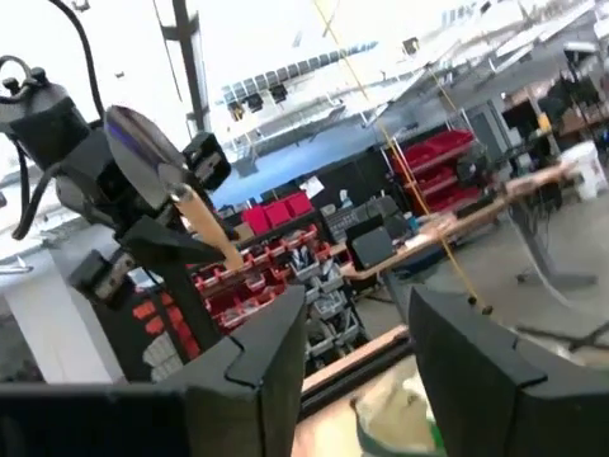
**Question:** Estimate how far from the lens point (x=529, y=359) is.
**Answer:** 2.5 in.

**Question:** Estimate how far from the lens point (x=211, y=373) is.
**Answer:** 2.4 in.

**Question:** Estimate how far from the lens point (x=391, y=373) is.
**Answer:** 28.9 in.

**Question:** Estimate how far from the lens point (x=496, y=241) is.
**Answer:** 188.3 in.

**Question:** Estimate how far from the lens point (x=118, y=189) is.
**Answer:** 13.8 in.

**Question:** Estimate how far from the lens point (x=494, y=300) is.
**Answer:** 127.0 in.

